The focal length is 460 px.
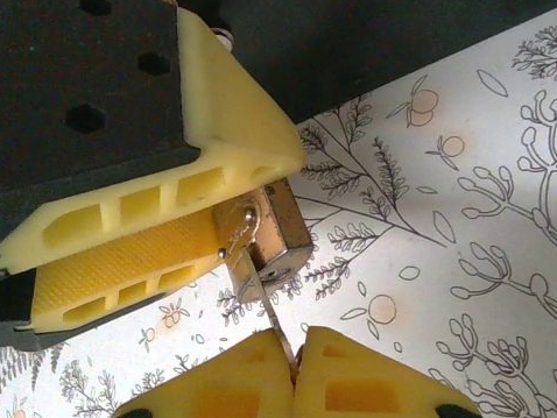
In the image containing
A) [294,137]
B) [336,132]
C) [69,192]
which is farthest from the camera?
[336,132]

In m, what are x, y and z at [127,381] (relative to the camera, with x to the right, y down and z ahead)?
(-0.065, 0.074, 0.201)

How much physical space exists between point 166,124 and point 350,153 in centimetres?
10.1

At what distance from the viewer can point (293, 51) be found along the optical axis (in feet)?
0.445

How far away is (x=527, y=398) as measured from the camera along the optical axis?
111 mm

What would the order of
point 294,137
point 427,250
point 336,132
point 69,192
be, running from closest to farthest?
point 69,192 < point 294,137 < point 427,250 < point 336,132

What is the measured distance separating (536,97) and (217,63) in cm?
9.6

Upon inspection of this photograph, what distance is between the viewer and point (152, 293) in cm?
12.0

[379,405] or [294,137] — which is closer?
[379,405]

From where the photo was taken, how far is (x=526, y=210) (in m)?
0.123

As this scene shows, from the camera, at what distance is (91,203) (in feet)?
0.234

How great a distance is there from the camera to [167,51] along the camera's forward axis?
0.081 m

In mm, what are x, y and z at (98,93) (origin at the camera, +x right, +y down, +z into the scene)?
(-28, -18, 71)

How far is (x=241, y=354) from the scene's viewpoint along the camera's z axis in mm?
82

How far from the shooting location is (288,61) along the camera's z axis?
0.457 ft

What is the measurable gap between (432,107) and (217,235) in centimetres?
8.4

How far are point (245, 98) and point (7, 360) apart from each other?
0.845 feet

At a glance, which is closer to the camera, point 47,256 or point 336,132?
point 47,256

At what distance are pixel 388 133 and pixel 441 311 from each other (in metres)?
0.062

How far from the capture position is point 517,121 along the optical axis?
130 mm

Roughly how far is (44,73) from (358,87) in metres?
0.112

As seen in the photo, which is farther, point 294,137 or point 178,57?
point 294,137

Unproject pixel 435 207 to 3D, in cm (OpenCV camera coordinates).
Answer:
(4.8, 0.0, 13.9)
